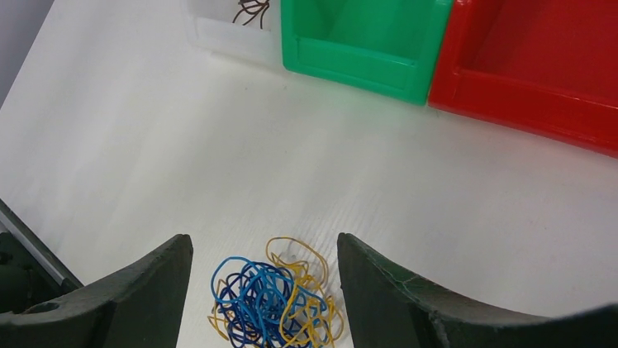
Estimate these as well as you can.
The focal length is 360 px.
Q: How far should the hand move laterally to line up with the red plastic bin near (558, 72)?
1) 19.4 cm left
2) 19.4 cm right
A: 2
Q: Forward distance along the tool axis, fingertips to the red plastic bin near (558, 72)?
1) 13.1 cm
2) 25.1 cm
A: 1
